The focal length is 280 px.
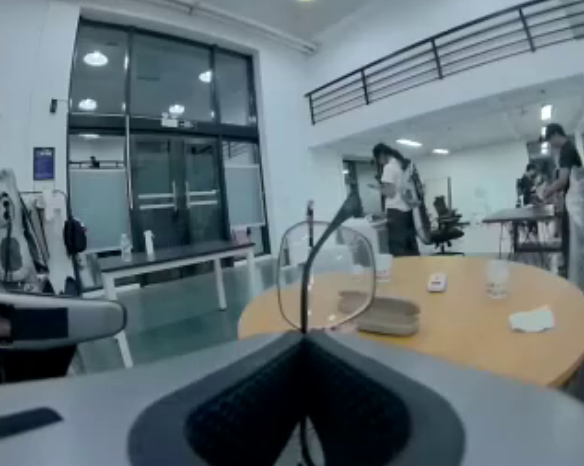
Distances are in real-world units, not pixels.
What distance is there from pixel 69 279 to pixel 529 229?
6.409 metres

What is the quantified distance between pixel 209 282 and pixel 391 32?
5215 mm

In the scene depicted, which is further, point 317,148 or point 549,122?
point 317,148

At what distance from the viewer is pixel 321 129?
5625 millimetres

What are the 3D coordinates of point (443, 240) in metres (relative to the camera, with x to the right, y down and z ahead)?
(1.813, 0.120, 3.093)

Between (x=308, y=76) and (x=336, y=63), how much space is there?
847 mm

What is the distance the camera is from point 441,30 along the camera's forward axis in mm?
3302

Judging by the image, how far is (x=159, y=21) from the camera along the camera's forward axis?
3639 mm

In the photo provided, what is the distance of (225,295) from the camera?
3.404 m

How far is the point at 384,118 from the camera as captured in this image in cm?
445.8

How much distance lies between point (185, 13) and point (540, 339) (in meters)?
5.827

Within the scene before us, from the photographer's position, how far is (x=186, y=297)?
3.479 meters

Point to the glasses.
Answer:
(328, 256)

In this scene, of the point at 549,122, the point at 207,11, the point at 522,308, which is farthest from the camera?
the point at 207,11

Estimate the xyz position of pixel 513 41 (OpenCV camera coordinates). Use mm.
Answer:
(3010, -2518, 2576)

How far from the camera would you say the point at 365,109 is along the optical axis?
4.709 meters

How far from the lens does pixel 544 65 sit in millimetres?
2350

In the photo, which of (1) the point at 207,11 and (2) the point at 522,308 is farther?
(1) the point at 207,11
